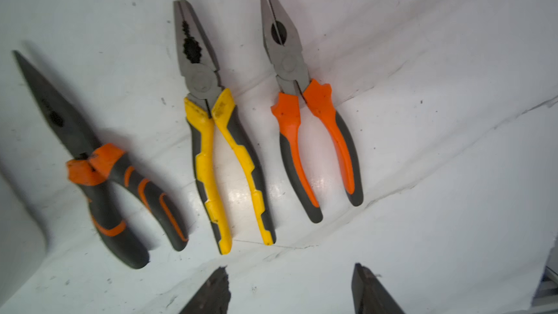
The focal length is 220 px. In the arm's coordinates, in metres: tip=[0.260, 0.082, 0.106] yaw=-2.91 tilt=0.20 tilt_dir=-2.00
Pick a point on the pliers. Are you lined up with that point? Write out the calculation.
Pliers: at (211, 109)
Going straight down, the gripper lands at: (279, 181)
Offset right in the picture ≈ -0.046 m
Offset up in the picture ≈ 0.060 m
Picture right, in the arm's axes = (cos(yaw), sin(yaw)) = (cos(-2.91), sin(-2.91)) = (-0.973, -0.230)
Picture up, in the arm's axes = (-sin(yaw), cos(yaw)) = (0.230, -0.973)
Move = offset right · picture right + offset up · picture up = -0.046 · (-0.973, -0.230) + 0.060 · (0.230, -0.973) = (0.059, -0.048) m
Target = tip + move = (0.260, 0.082) + (0.059, -0.048) = (0.319, 0.034) m
Distance to move = √(0.059² + (-0.048)²) = 0.076 m
Lined up (within 0.02 m)? 0.076 ≥ 0.02, so no
